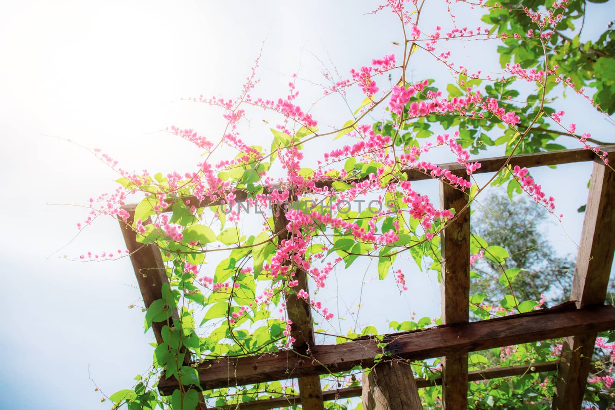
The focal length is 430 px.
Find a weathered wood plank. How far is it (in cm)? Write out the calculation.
Location: (146, 270)
Endpoints: (129, 211), (161, 342)
Span in pixels = √((161 - 129)² + (342 - 211)²) = 135 px
Real span ≈ 39.0 cm
Depth = focal length × real span / span in pixels = 430 × 39.0 / 135 = 124.2 cm
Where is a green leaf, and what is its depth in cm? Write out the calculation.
Location: (260, 252)
Endpoints: (255, 276), (263, 231)
Span in pixels = √((263 - 255)² + (276 - 231)²) = 46 px
Real span ≈ 12.4 cm
Depth = focal length × real span / span in pixels = 430 × 12.4 / 46 = 115.9 cm
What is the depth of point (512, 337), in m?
1.31
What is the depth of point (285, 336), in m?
1.31
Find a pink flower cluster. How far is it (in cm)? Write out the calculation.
Location: (533, 188)
Endpoints: (513, 168), (560, 217)
Span in pixels = √((560 - 513)² + (217 - 168)²) = 68 px
Real span ≈ 17.3 cm
Depth = focal length × real span / span in pixels = 430 × 17.3 / 68 = 109.4 cm
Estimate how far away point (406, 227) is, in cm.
124.1
